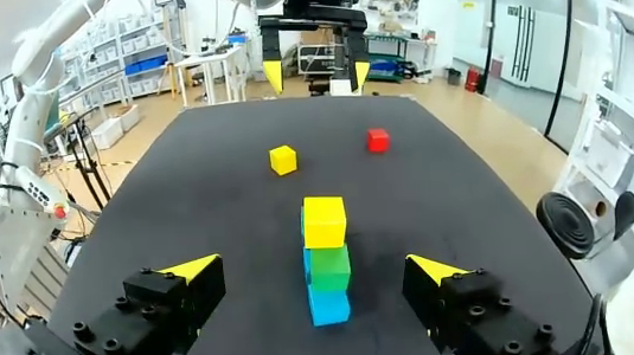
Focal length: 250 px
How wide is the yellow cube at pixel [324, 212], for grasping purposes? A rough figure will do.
30 mm.
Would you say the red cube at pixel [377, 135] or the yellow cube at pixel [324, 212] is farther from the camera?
The red cube.
